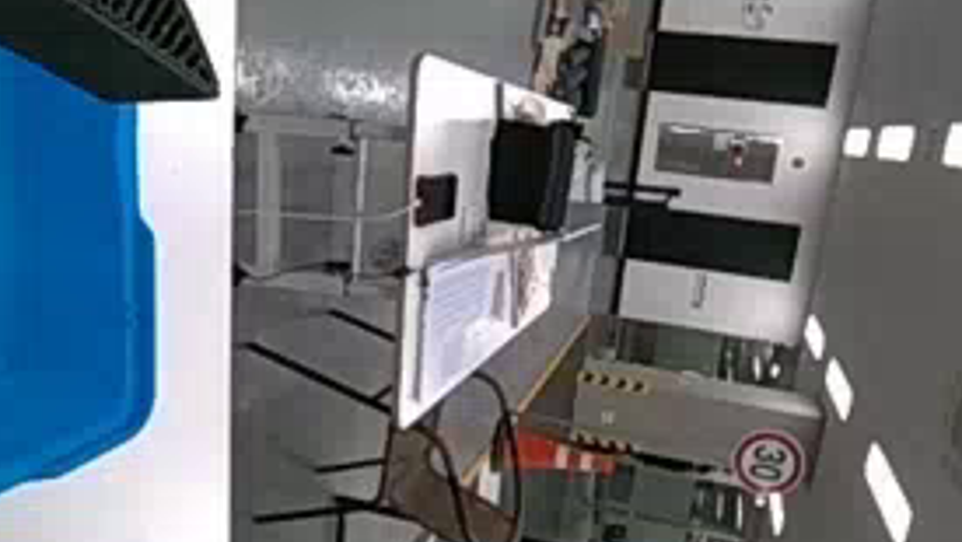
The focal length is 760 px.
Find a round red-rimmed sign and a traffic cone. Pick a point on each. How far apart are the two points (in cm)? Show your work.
Round red-rimmed sign: at (767, 463), depth ≈ 493.0 cm
Traffic cone: at (540, 452), depth ≈ 490.5 cm
Gap across the image ≈ 148.7 cm
Depth gap = 493.0 − 490.5 = 2.5 cm
Total distance = √(gap across the image² + depth gap²) = √(148.7² + 2.5²) = 148.7 cm
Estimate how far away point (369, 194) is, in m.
2.558
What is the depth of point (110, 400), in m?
0.428
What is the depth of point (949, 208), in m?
5.132
